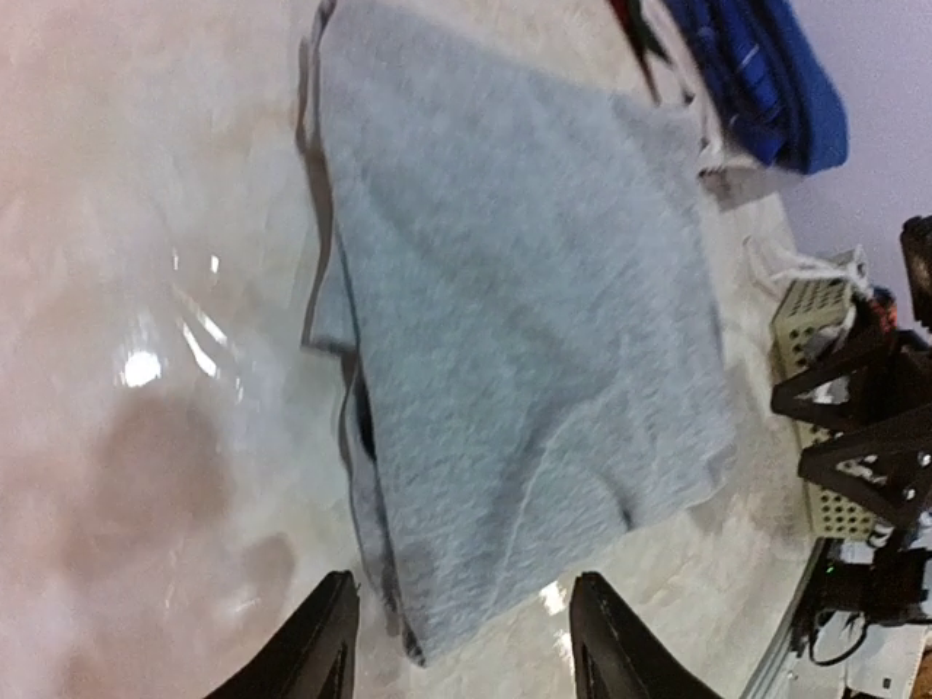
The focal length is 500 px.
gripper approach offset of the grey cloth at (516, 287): 4.4 in.
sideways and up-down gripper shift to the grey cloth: Right: 0.8 in and up: 1.1 in.
